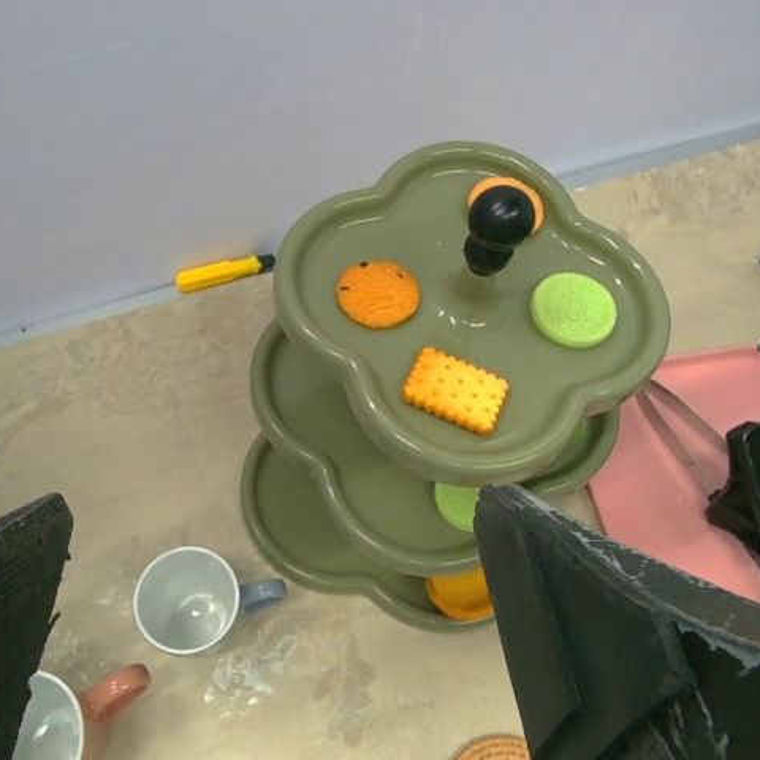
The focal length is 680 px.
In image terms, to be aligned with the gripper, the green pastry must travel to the left.
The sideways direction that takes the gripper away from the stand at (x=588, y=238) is left.
